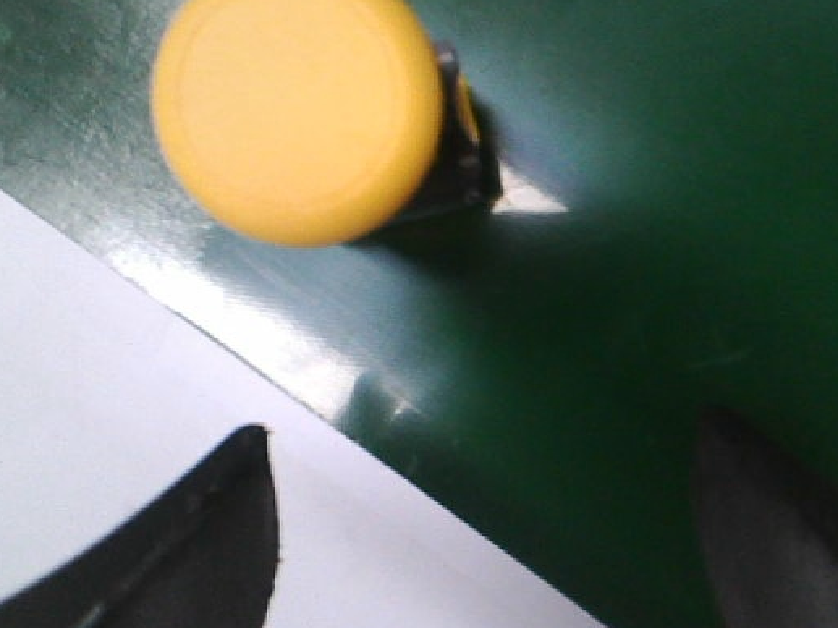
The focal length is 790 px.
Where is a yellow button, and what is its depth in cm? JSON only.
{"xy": [296, 89], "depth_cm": 9.4}
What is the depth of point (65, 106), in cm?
18.4
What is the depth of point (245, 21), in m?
0.094
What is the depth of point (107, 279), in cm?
25.8
